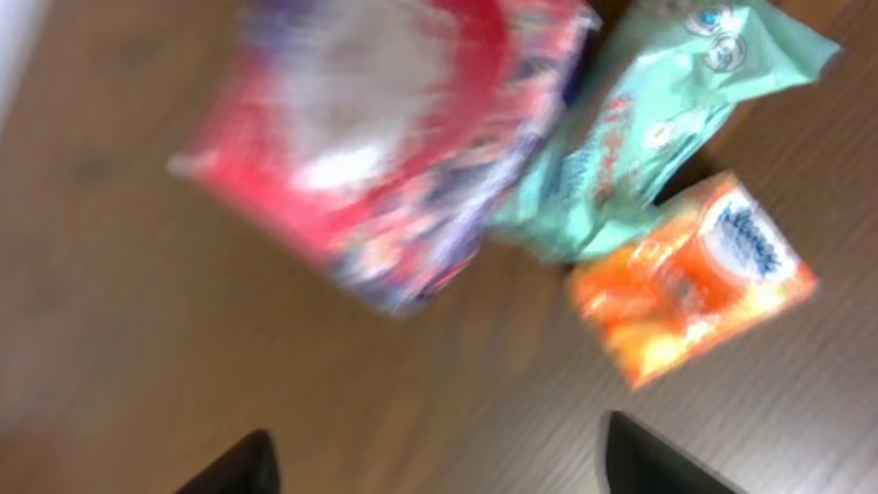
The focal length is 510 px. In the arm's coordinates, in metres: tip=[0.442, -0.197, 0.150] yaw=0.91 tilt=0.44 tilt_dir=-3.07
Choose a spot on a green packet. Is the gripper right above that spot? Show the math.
Green packet: pixel (697, 55)
Going straight down, the gripper lands at: (525, 319)
Offset right in the image ≈ 0.059 m
Offset up in the image ≈ 0.100 m
Image right, in the arm's axes = (cos(yaw), sin(yaw)) = (cos(0.91), sin(0.91)) = (0.614, 0.790)
Image up, in the arm's axes = (-sin(yaw), cos(yaw)) = (-0.790, 0.614)
Move = offset right × image right + offset up × image up = 0.059 × (0.614, 0.790) + 0.100 × (-0.790, 0.614) = (-0.043, 0.108) m
Goal = tip + move = (0.442, -0.197) + (-0.043, 0.108) = (0.399, -0.089) m
Length of the move = √((-0.043)² + 0.108²) = 0.116 m
Lined up (within 0.02 m)? 0.116 ≥ 0.02, so no
